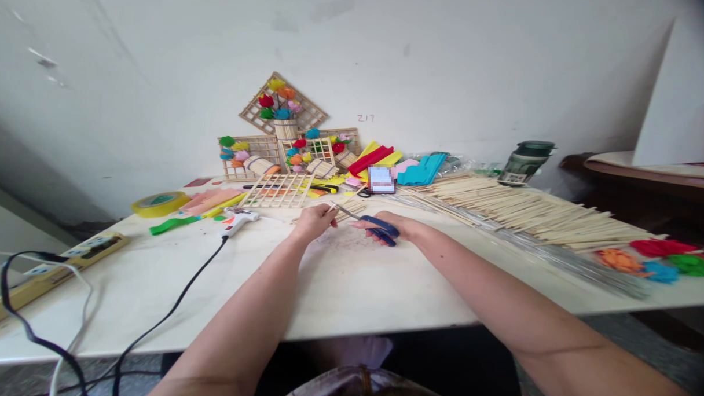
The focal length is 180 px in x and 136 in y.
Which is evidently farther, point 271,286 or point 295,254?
point 295,254

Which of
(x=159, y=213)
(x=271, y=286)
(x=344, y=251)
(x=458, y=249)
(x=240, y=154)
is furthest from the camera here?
(x=240, y=154)

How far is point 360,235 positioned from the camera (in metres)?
0.397

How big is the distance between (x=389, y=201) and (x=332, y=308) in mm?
363

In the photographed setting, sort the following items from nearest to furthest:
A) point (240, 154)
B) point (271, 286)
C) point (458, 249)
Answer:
point (271, 286)
point (458, 249)
point (240, 154)

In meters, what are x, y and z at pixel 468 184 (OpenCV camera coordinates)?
(0.350, -0.056, 0.563)

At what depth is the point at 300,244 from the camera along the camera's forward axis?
11.20 inches

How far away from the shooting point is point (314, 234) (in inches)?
12.06

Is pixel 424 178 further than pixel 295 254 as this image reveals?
Yes

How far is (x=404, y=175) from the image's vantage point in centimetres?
63.4

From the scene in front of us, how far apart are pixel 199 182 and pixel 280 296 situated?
2.493ft

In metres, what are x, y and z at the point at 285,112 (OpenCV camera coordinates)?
(-0.219, -0.375, 0.576)

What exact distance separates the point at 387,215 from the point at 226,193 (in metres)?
0.536

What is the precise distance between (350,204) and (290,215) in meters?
0.167

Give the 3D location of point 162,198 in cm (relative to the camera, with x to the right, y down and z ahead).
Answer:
(-58.6, 0.0, 52.8)

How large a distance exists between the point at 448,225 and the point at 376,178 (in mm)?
283

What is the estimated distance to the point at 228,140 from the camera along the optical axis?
608mm

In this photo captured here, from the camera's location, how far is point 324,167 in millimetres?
636

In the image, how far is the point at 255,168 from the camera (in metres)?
0.640

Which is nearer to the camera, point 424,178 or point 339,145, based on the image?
point 424,178

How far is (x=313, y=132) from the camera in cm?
62.4

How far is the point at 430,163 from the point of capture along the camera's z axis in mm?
673

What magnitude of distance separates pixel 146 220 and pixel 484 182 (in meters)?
0.967
